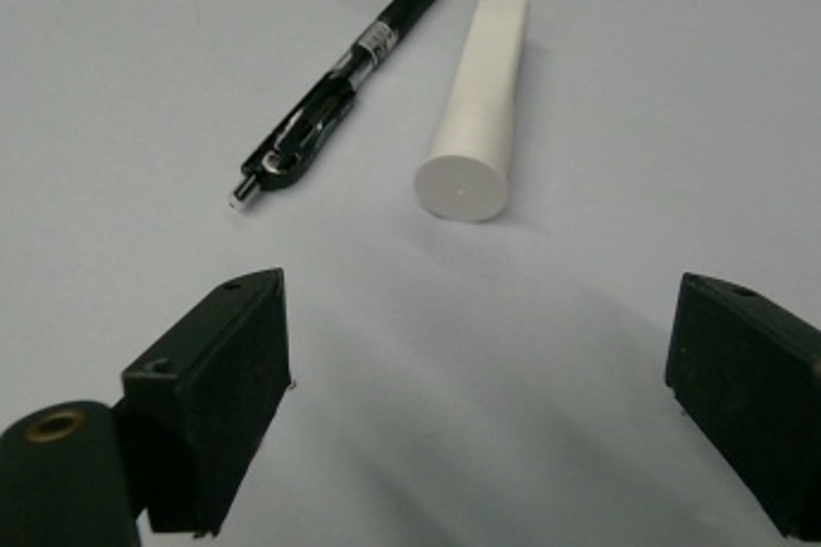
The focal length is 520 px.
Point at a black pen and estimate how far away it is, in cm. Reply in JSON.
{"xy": [278, 163], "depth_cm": 16.4}
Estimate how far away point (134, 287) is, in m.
0.151
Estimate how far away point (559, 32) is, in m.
0.204
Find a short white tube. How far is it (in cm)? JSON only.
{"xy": [459, 182], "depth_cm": 14.2}
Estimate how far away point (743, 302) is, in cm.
8.2
